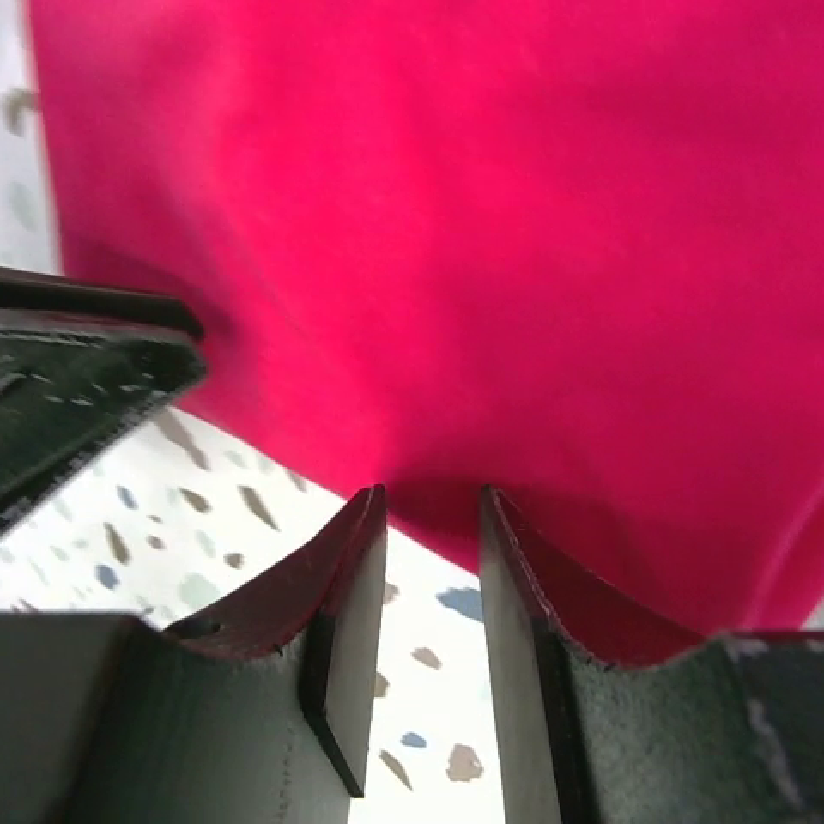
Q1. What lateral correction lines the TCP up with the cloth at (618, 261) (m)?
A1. Right: 0.034m

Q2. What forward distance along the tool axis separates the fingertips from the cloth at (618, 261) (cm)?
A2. 1.6cm

